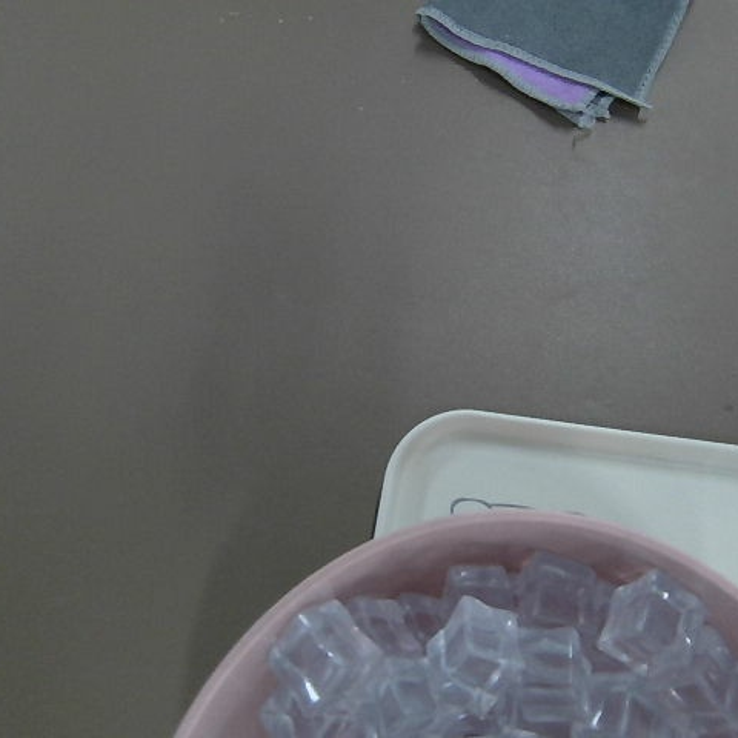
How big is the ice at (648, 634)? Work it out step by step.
Actual size ≈ 3.1 cm
Edge pixels: (636, 671), (668, 577)
Size in pixels = √((668 − 636)² + (671 − 577)²) = 99 px
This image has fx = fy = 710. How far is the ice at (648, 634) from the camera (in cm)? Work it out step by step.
Distance = focal length × actual size ÷ size in pixels = 710 × 3.1 ÷ 99 = 22.2 cm
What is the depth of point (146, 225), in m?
0.36
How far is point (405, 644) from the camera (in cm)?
22.0
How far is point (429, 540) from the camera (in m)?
0.22
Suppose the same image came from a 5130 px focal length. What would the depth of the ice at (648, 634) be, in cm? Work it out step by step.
Distance = focal length × actual size ÷ size in pixels = 5130 × 3.1 ÷ 99 = 160.6 cm
